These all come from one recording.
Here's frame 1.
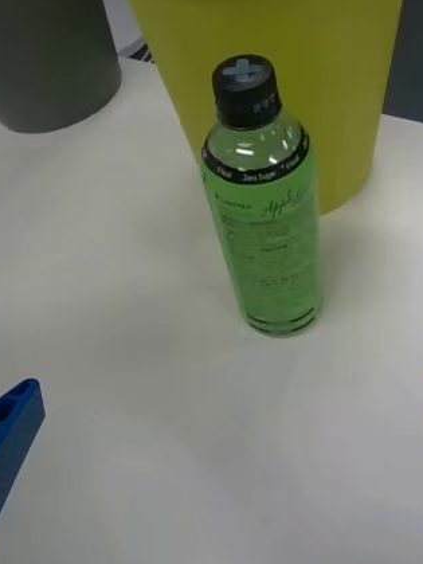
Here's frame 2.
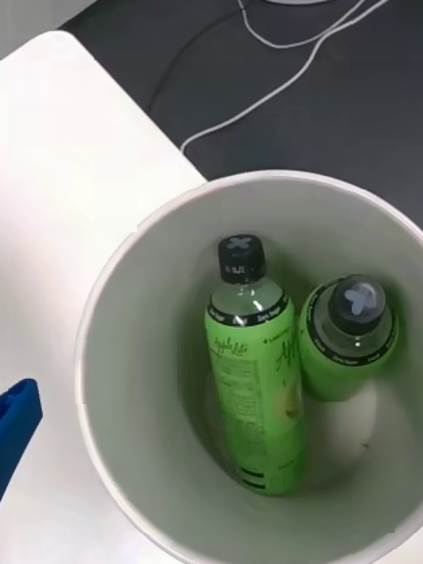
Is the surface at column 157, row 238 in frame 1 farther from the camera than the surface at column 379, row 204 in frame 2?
yep
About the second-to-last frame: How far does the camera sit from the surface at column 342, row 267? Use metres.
approx. 0.408 m
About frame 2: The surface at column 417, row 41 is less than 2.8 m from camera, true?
yep
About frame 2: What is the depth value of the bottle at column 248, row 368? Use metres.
approx. 0.361 m
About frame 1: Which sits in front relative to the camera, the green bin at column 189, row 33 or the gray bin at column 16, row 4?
the green bin
